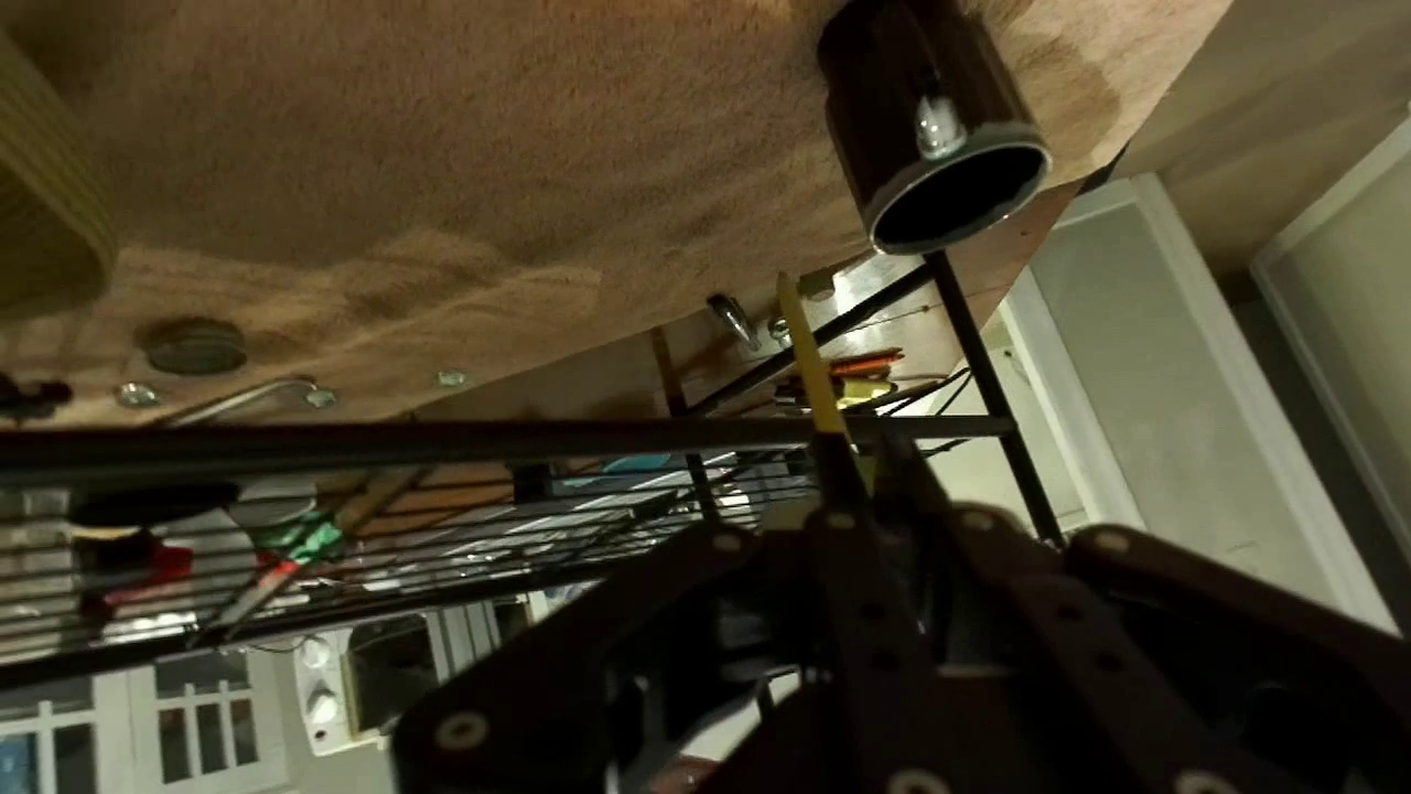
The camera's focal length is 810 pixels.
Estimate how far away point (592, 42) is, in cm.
29.4
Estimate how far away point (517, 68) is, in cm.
29.6
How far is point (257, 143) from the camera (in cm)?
29.5
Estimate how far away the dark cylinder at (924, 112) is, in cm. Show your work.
Actual size ≈ 6.6 cm
Edge pixels: (837, 150), (1008, 76)
Size in the image = √((1008 − 837)² + (150 − 76)²) = 186 px
Depth = focal length × actual size ÷ size in the image = 810 × 6.6 ÷ 186 = 28.7 cm
